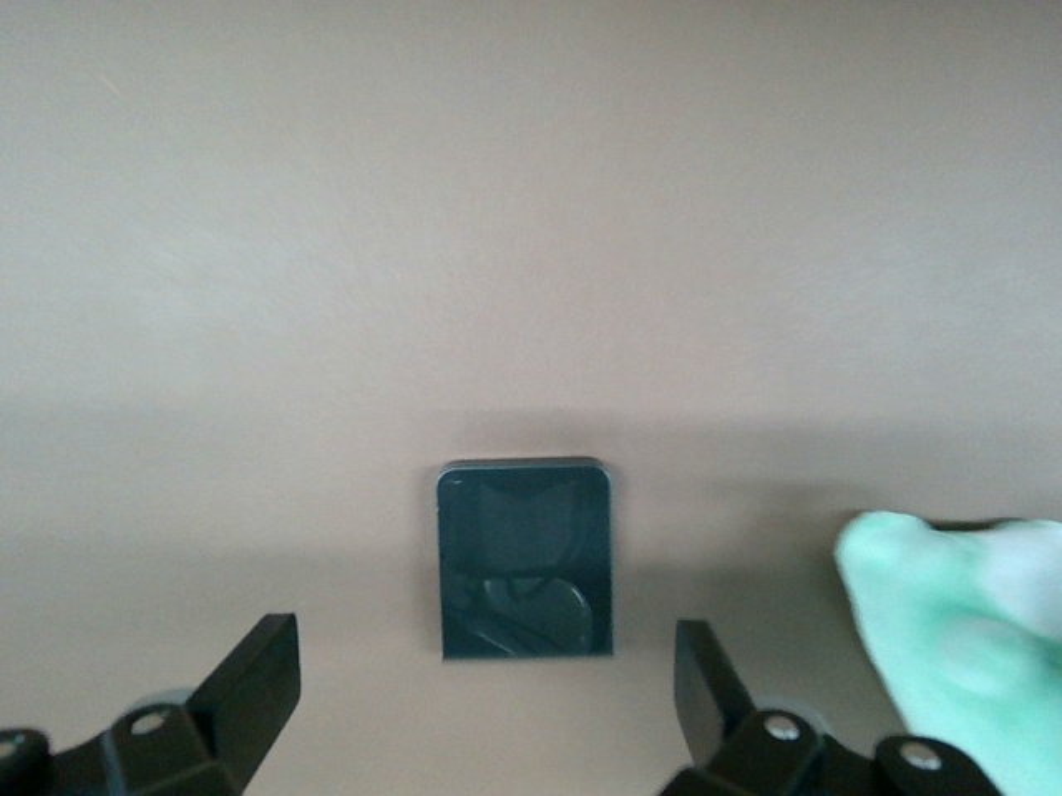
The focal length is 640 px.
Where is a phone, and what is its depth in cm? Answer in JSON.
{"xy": [526, 558], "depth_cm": 27.7}
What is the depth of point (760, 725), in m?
0.10
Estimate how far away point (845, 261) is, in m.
0.28
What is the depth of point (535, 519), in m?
0.28
